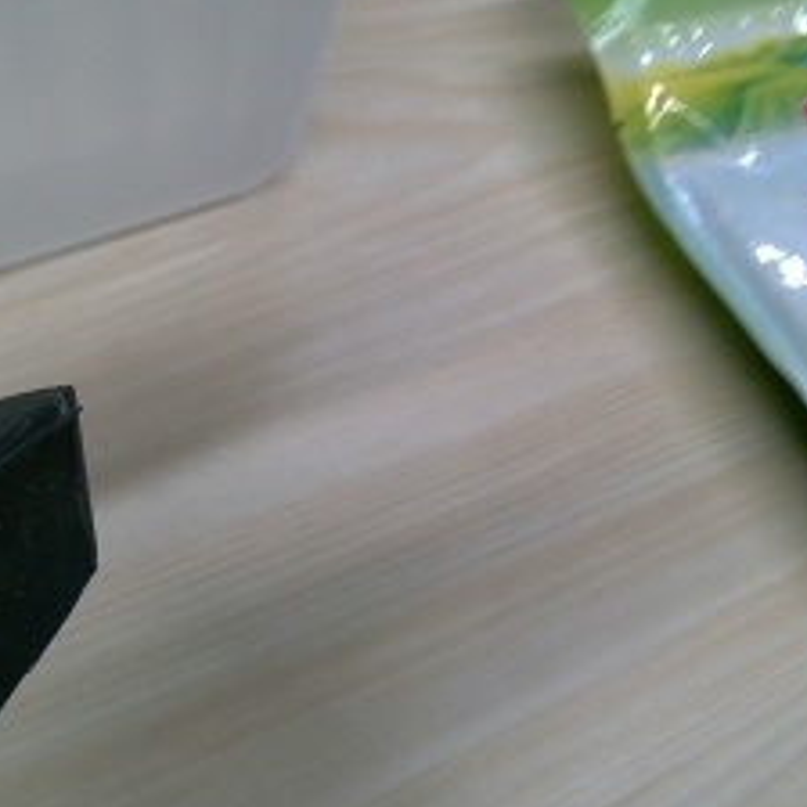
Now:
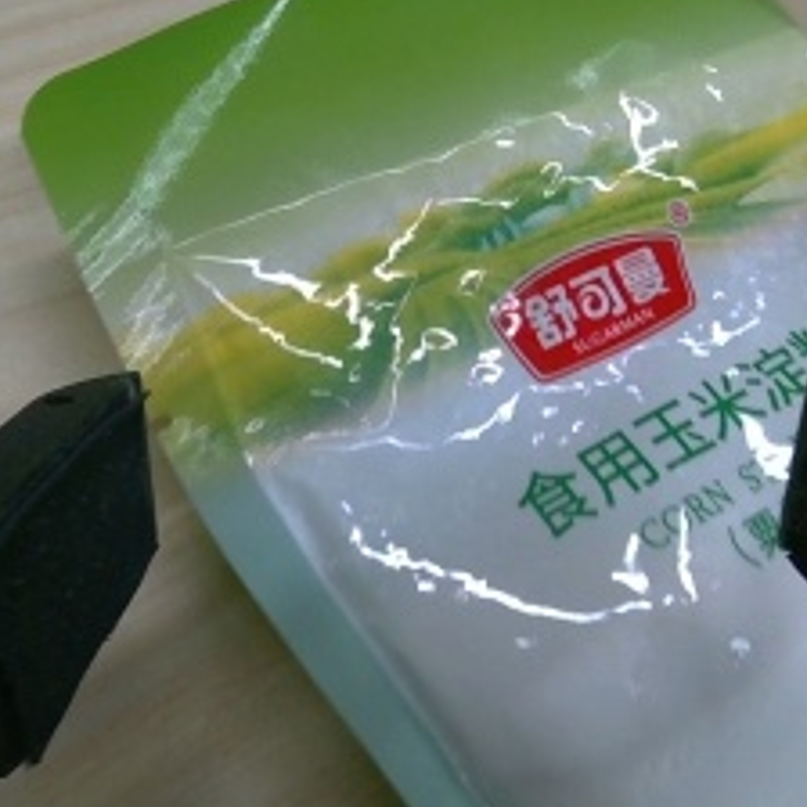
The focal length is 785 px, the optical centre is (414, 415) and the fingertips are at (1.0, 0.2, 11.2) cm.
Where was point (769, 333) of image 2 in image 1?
out of view
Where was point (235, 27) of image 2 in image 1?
out of view
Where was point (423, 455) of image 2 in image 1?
[762, 173]
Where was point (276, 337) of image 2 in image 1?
[680, 92]
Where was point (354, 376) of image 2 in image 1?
[720, 126]
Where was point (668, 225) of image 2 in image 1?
out of view
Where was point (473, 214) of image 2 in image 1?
[795, 44]
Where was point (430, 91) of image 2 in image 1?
out of view
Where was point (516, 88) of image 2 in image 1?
out of view
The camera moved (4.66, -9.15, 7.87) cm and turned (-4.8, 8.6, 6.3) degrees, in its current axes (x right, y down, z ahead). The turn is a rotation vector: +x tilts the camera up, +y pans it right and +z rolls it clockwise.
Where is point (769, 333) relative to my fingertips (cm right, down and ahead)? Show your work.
Same point in image 1: out of view, so can't triangulate
Depth ~ 13.7 cm
Right of the camera = (x - centre x) * depth / focal length = (769 - 414) * 13.7 / 785 = 6.2 cm
Down from the camera = (y - centre y) * depth / focal length = (333 - 415) * 13.7 / 785 = -1.4 cm
From the fingertips = (right, down, depth) - fingertips = (6.2, -1.4, 13.7) - (1.0, 0.2, 11.2) = (5.2, -1.6, 2.5) cm
Is that point where the fingertips would close? no
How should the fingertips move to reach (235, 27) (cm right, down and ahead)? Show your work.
Same point in image 1: out of view, so can't triangulate
Depth ~ 13.1 cm
Right of the camera = (x - centre x) * depth / focal length = (235 - 414) * 13.1 / 785 = -3.0 cm
Down from the camera = (y - centre y) * depth / focal length = (27 - 415) * 13.1 / 785 = -6.5 cm
From the fingertips = (right, down, depth) - fingertips = (-3.0, -6.5, 13.1) - (1.0, 0.2, 11.2) = (-4.0, -6.7, 1.9) cm
Is that point where the fingertips would close? no
